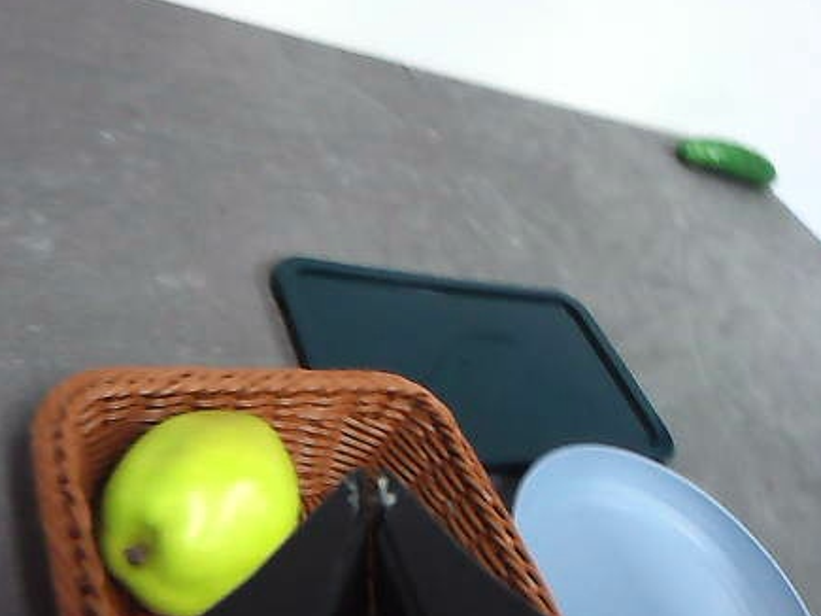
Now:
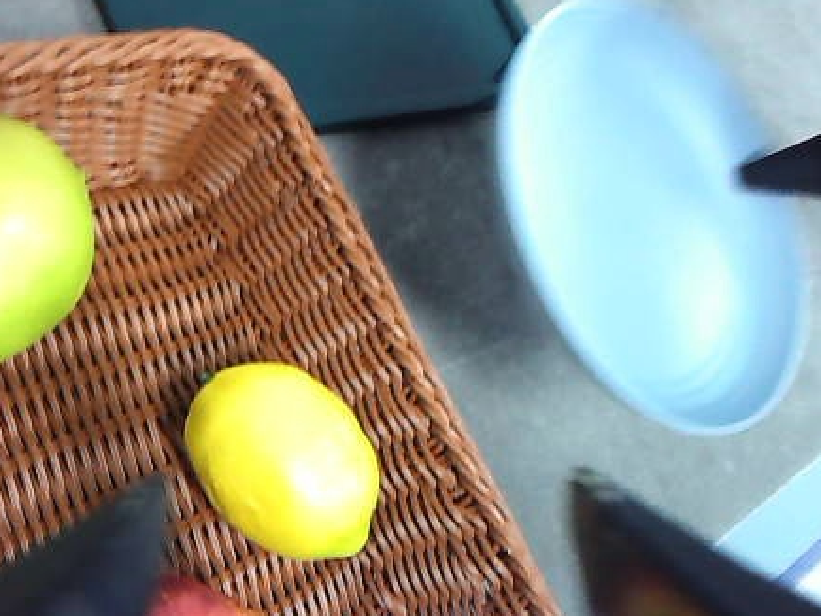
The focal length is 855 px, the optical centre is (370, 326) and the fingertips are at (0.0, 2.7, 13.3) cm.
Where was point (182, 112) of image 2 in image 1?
[366, 434]
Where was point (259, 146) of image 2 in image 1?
[428, 465]
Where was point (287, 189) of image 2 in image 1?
[451, 501]
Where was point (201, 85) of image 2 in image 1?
[383, 413]
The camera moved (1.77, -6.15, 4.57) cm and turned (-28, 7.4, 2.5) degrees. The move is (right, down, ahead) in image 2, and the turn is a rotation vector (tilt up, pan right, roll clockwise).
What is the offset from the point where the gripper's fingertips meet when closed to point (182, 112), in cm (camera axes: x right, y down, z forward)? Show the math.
Match in image 1: (366, 434)
Lens distortion: small
Corrected for the turn = (366, 434) rotated by (28, -7.4, -2.5) degrees = (244, 2)
Shift in y = 2 - 112 = -110 px
Pixels from centre = 2 - 326 = -324 px
Depth = (focal length * move down - pixels from centre * move ahead) / shift = (855 * (-6.15) - (-324) * 4.57) / (-110) = (-5258.25 - (-1480.68)) / (-110) = -3777.57 / (-110) = 34.3 cm
Right of the camera = (x - centre x) * depth / focal length = (182 - 370) * 34.3 / 855 = -7.5 cm
Down from the camera = (y - centre y) * depth / focal length = (112 - 326) * 34.3 / 855 = -8.6 cm
From the fingertips = (right, down, depth) - fingertips = (-7.5, -8.6, 34.3) - (0.0, 2.7, 13.3) = (-7.5, -11.3, 21.0) cm
Would the fingertips close on that exact spot? no
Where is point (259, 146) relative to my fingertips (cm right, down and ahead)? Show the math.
Match in image 1: (428, 465)
Lens distortion: small
Corrected for the turn = (428, 465) rotated by (28, -7.4, -2.5) degrees = (312, 35)
Shift in y = 35 - 146 = -111 px
Pixels from centre = 35 - 326 = -291 px
Depth = (focal length * move down - pixels from centre * move ahead) / shift = (855 * (-6.15) - (-291) * 4.57) / (-111) = (-5258.25 - (-1329.87)) / (-111) = -3928.38 / (-111) = 35.4 cm
Right of the camera = (x - centre x) * depth / focal length = (259 - 370) * 35.4 / 855 = -4.6 cm
Down from the camera = (y - centre y) * depth / focal length = (146 - 326) * 35.4 / 855 = -7.5 cm
From the fingertips = (right, down, depth) - fingertips = (-4.6, -7.5, 35.4) - (0.0, 2.7, 13.3) = (-4.6, -10.2, 22.1) cm
Would the fingertips close on that exact spot? no
